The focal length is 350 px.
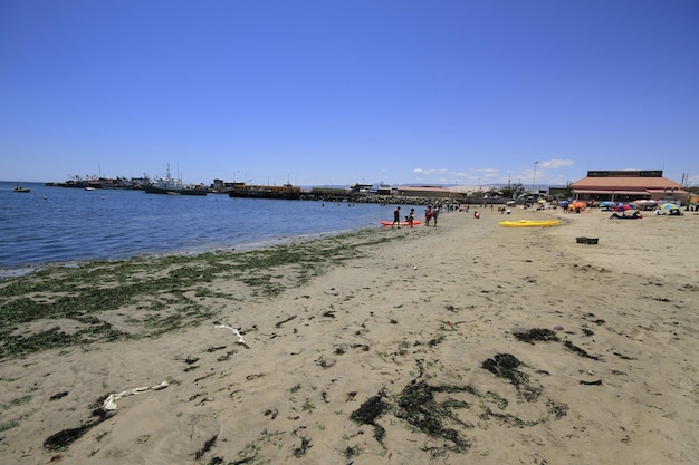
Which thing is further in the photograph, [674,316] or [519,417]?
[674,316]

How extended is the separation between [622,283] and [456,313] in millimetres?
5690

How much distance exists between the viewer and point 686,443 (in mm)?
3406

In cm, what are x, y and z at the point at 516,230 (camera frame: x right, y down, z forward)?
(1320, -18, 2764)

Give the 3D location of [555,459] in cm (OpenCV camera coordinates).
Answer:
(189, 209, 321)

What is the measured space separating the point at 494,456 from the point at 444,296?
5405 millimetres

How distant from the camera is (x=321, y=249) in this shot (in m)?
18.5

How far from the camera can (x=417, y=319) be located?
22.8 ft

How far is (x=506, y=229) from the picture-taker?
95.1ft

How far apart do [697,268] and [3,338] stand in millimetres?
18204

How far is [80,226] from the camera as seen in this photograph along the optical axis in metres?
26.5

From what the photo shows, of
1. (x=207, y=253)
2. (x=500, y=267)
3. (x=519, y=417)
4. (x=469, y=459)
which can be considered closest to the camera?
(x=469, y=459)

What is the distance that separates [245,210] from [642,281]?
58.3 meters

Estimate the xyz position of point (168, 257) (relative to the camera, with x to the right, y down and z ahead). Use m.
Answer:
(-8.10, 1.10, 15.60)

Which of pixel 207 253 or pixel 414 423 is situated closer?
pixel 414 423

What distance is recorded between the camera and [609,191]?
6562 cm

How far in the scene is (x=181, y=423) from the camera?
388 centimetres

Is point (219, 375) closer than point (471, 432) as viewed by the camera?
No

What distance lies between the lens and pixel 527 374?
15.7ft

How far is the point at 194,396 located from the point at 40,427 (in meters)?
1.65

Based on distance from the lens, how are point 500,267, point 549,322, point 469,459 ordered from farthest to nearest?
point 500,267, point 549,322, point 469,459

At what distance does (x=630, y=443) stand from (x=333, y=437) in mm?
2914

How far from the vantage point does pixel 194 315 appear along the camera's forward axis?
7.75m
